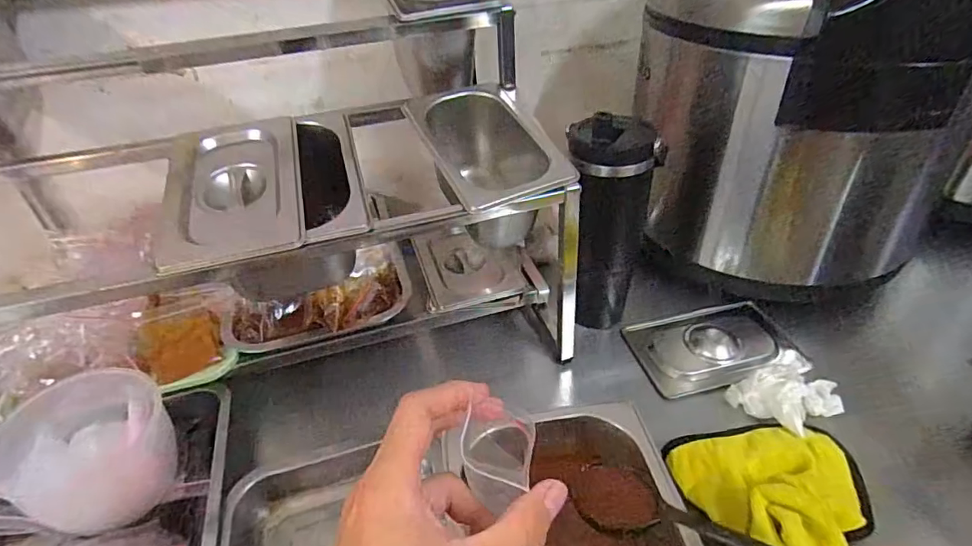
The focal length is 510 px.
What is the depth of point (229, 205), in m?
0.43
